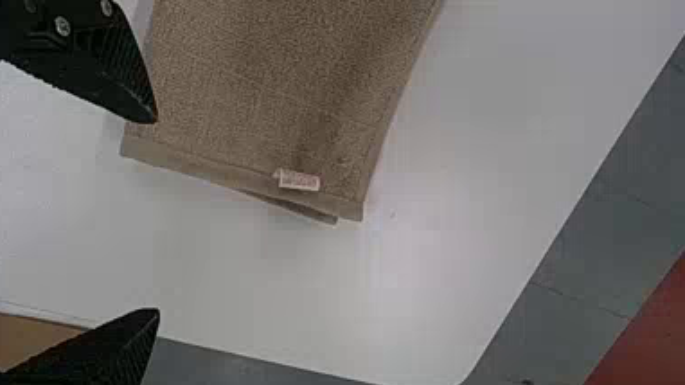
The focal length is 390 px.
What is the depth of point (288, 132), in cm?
26.8
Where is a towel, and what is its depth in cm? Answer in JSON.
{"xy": [281, 72], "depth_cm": 25.3}
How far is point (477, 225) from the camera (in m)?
0.330
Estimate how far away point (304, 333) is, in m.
0.335
